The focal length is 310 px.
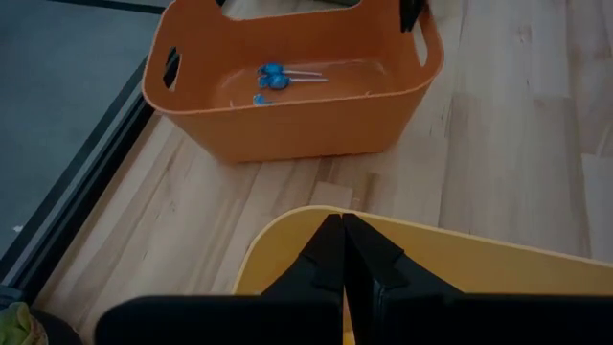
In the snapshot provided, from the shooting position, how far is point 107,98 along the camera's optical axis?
5.309 feet

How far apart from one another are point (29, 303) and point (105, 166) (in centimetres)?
16.0

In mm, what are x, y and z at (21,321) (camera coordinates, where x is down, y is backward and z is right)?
(116, -244, -228)

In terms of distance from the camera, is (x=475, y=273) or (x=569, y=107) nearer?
(x=475, y=273)

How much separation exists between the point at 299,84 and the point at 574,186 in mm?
337

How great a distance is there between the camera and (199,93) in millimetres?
392

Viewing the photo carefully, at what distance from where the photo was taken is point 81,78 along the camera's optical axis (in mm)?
1714

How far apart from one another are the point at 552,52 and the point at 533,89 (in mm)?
76

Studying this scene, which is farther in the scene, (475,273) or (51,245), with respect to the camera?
(51,245)

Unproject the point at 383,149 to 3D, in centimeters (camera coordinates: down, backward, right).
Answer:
(-3.0, -35.6, 8.6)

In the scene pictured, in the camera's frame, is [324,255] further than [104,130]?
No

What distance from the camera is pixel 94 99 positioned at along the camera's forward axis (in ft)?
5.342

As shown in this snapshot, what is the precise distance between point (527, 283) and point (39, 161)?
6.298 feet

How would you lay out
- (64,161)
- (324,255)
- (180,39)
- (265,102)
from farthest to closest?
(64,161) > (265,102) > (180,39) > (324,255)

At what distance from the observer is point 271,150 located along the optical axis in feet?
1.129

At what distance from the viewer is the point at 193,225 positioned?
0.345 meters

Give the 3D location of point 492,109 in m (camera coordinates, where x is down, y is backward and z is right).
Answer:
(-0.080, -0.377, 0.226)

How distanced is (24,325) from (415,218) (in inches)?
13.93

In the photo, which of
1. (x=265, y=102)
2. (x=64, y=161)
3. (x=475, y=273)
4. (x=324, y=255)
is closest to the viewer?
(x=324, y=255)

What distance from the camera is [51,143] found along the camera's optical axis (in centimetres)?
151.7

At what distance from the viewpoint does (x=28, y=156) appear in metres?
1.490

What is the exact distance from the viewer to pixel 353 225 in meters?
0.093

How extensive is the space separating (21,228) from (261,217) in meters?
1.534
